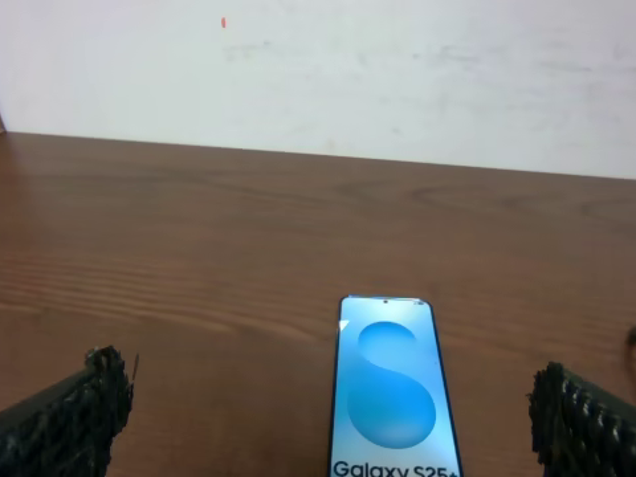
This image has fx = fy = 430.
As viewed from the wrist camera, by how much is the phone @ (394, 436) above or below the gripper's line in millimetres? Answer in a sentence.
The TCP, moving up or down in the tool frame to center on the phone, needs to go 143 millimeters down.
Which way must you shift to be aligned with the phone: left or right? Answer in a sentence.
Horizontally, the phone is offset from the gripper to the right.
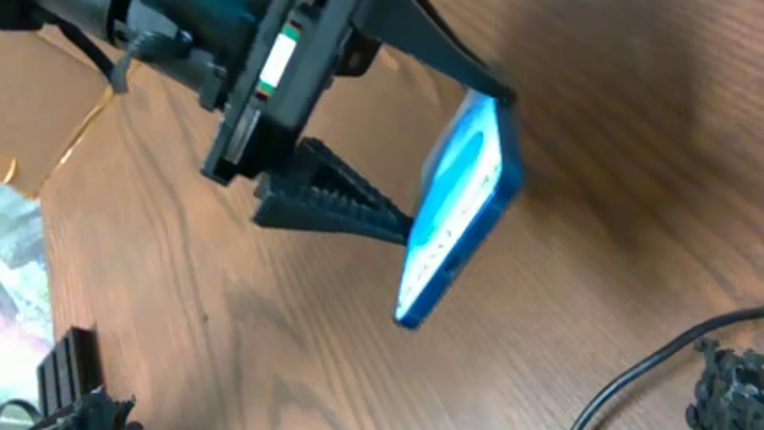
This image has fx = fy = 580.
Which way must you shift to be aligned with the phone: left or right? Answer in a sentence.
Horizontally, the phone is offset from the gripper to the right.
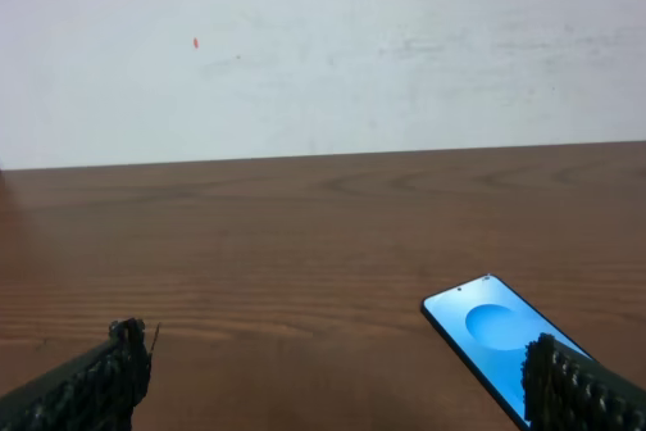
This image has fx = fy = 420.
Which way must you shift to be aligned with the phone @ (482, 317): left or right? Answer in a sentence.
Horizontally, the phone is offset from the gripper to the right.
